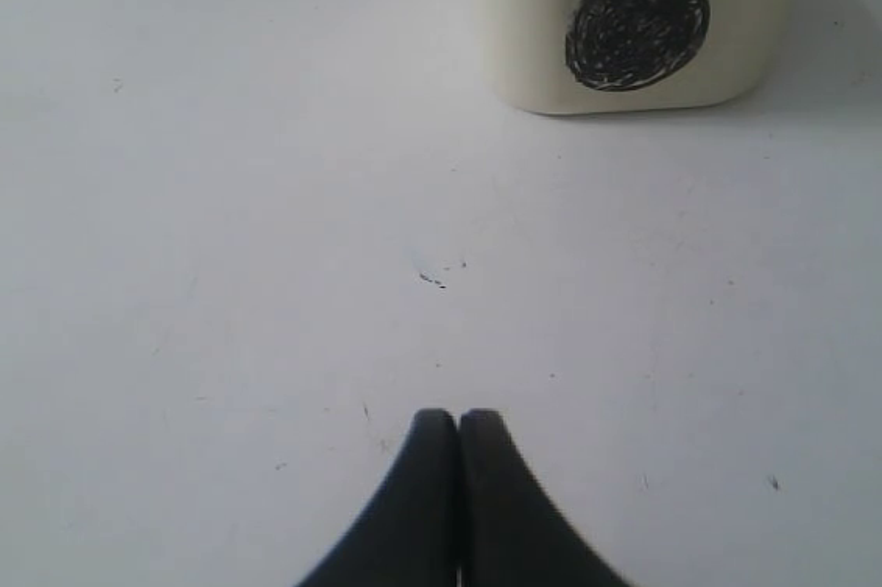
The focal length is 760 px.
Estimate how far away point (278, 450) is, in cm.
26.3
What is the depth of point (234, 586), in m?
0.229
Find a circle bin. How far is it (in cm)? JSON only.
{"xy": [527, 16], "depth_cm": 35.6}
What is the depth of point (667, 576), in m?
0.224
